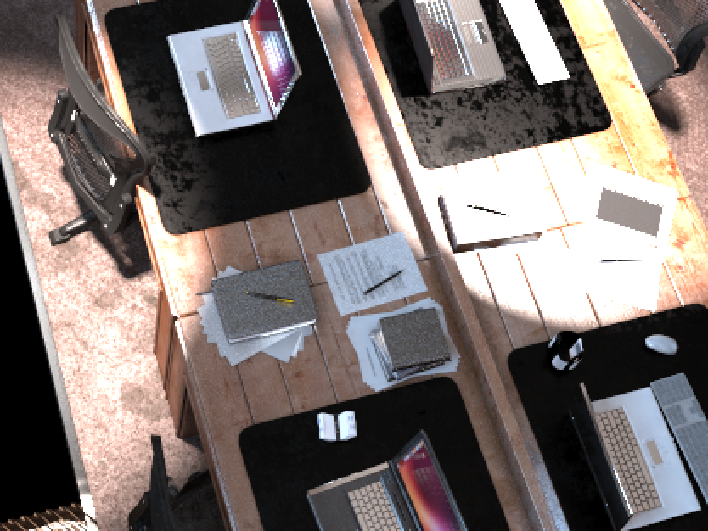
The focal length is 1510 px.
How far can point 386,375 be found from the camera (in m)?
4.57

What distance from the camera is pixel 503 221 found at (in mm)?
4780

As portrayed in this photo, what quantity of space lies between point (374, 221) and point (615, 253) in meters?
0.77

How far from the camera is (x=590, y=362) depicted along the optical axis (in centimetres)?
469

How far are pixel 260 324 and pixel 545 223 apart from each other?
1.00 meters

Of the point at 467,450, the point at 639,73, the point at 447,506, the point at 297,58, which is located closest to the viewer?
the point at 447,506

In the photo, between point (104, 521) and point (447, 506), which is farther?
point (104, 521)

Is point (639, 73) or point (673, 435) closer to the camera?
point (673, 435)

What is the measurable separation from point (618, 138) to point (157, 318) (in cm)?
163

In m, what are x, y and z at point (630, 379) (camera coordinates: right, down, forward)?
(0.84, 0.34, 4.69)

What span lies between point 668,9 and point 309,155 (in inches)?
59.0

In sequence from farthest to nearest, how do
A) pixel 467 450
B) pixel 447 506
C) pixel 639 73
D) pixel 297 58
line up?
1. pixel 639 73
2. pixel 297 58
3. pixel 467 450
4. pixel 447 506

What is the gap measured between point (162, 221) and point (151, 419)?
84cm

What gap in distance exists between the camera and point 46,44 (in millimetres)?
5670

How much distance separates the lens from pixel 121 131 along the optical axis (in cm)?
443

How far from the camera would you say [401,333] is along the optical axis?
14.9 feet

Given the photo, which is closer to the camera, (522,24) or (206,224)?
(206,224)

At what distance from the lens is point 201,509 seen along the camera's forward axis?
15.1 ft

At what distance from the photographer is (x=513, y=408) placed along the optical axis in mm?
4601

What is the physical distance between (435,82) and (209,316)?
44.0 inches

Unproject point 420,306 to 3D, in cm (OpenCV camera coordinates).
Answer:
(20, 12, 468)

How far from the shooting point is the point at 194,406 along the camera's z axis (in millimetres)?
4560

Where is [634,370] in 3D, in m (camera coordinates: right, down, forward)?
(0.85, 0.32, 4.70)
